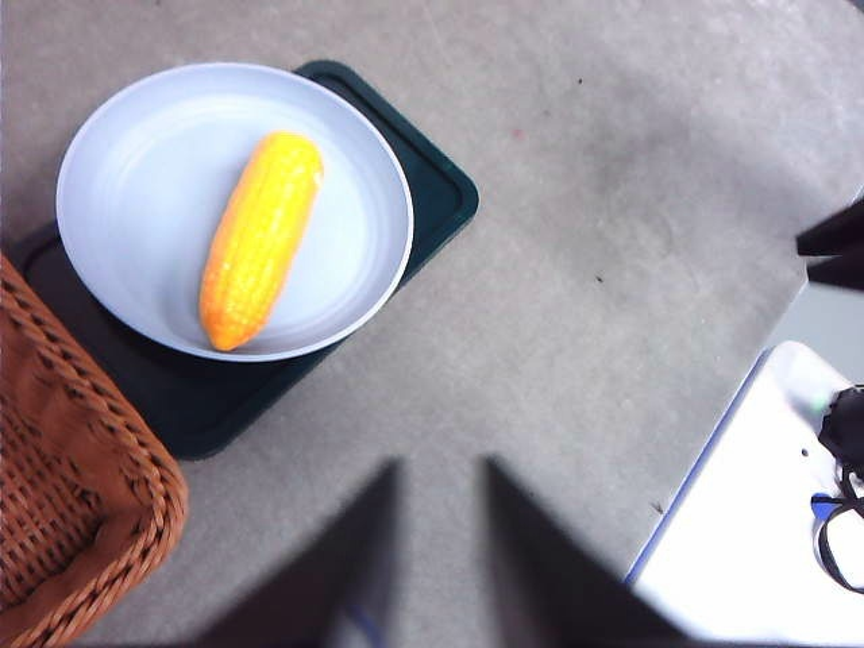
Query: Determine the vector, in millimetres, from the camera's origin to the corn, with components along x right, y down, z forward.
Result: [-104, -57, 356]
